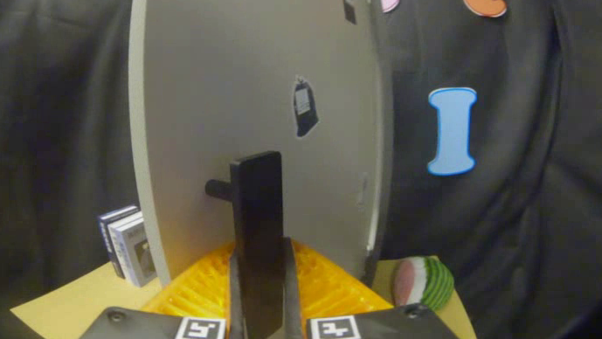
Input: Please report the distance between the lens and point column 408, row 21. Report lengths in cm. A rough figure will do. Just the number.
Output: 70
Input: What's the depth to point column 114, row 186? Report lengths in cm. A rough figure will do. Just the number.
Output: 92
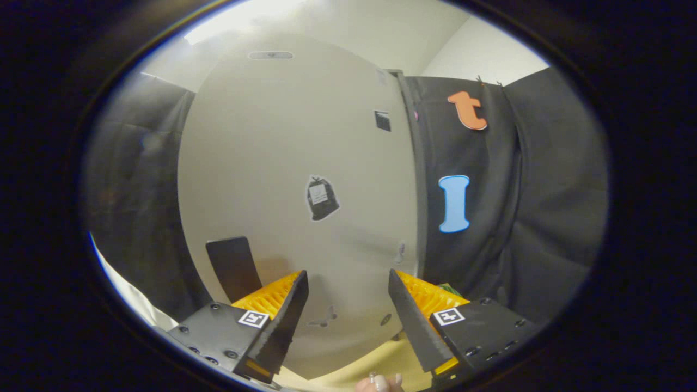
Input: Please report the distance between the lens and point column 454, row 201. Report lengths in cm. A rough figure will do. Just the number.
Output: 71
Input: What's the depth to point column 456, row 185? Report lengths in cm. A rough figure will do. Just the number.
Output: 70
